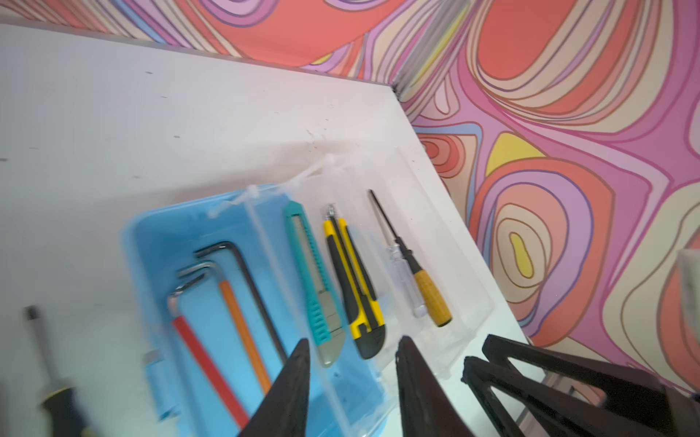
How far do the fingertips need to slide left or right to match up with the black-and-yellow screwdriver at 438,310? -> Around 93 mm to the right.
depth of the black-and-yellow screwdriver at 438,310 -> The black-and-yellow screwdriver at 438,310 sits about 256 mm away.
Please tell me the depth of the yellow-and-black utility knife at 365,319 as seen from the camera. -> 251 mm or so.
Relative to the TCP, is the yellow-and-black utility knife at 365,319 off to the right? -> Yes.
